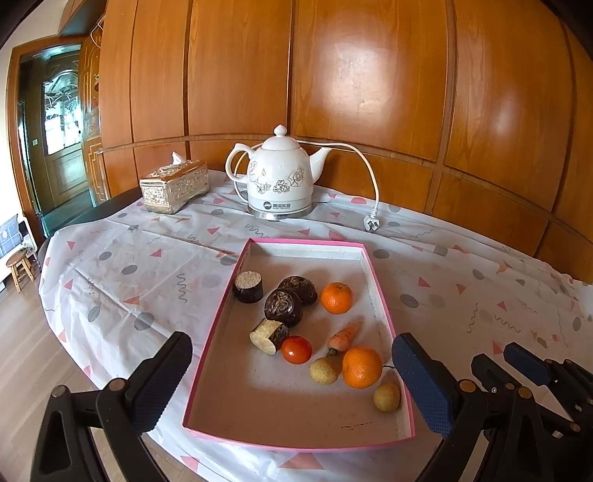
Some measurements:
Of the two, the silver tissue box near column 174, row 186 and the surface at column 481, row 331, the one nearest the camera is the surface at column 481, row 331.
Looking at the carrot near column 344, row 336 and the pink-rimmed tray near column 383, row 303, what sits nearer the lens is the carrot.
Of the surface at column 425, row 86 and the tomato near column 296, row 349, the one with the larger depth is the surface at column 425, row 86.
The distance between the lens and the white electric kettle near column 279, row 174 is 47.1cm.
